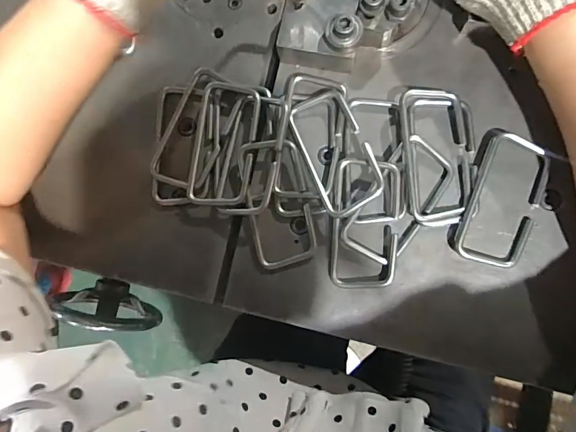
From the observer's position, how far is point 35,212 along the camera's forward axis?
0.38 meters

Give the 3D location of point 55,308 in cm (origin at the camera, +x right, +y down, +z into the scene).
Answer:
(-28.7, 11.4, 50.6)

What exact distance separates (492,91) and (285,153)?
17.9cm

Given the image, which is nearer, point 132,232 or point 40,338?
point 40,338

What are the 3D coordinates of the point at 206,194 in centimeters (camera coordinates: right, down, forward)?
(-7.1, -1.9, 35.7)

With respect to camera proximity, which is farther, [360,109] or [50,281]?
[50,281]

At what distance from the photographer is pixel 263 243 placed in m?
0.35

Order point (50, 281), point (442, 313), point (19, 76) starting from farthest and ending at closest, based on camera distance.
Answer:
1. point (50, 281)
2. point (442, 313)
3. point (19, 76)

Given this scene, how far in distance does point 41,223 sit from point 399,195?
12.64 inches

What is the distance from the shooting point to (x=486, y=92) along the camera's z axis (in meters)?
0.34

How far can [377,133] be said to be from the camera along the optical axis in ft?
1.14

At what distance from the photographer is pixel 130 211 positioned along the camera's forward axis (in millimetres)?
361

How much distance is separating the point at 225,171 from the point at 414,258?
175 millimetres

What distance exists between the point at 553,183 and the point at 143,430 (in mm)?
348

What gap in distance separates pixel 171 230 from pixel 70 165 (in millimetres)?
111

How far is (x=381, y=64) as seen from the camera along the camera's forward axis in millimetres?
355

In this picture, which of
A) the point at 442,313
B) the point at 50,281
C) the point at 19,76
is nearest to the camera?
the point at 19,76

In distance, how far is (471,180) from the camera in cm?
33.0

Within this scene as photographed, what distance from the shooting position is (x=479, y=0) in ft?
1.00

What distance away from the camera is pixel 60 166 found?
14.69 inches

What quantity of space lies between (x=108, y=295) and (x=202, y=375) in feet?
0.80

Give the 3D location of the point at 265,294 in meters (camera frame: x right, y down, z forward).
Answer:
(-0.019, 0.066, 0.346)
